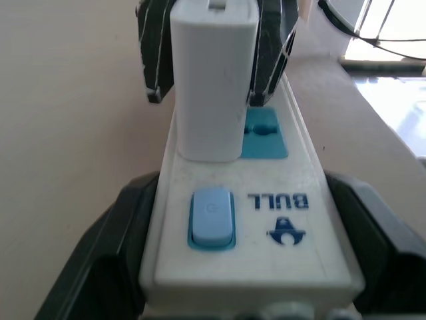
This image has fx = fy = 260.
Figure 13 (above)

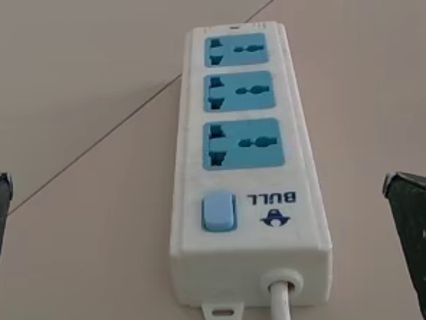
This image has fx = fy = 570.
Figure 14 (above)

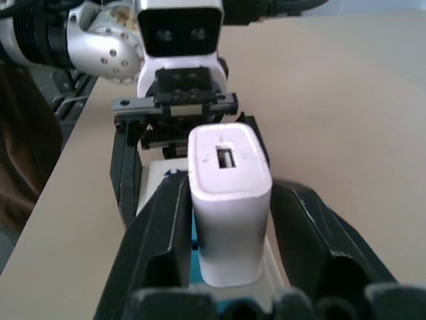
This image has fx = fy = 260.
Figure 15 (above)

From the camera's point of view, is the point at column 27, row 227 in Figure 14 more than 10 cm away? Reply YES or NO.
YES
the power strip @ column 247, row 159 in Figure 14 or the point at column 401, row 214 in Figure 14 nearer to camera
Going with the point at column 401, row 214 in Figure 14.
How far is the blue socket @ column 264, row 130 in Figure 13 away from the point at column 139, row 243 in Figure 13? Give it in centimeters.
The distance is about 6.4 cm.
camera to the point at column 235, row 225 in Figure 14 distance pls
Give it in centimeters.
Looks like 20.3 cm.
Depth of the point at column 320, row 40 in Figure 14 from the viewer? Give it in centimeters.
Roughly 37.6 cm.
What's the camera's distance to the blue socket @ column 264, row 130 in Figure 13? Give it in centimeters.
It's roughly 10.5 cm from the lens.
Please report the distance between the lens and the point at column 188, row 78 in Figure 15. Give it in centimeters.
Close to 16.2 cm.
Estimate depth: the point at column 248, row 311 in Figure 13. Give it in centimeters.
It's 6.8 cm away.
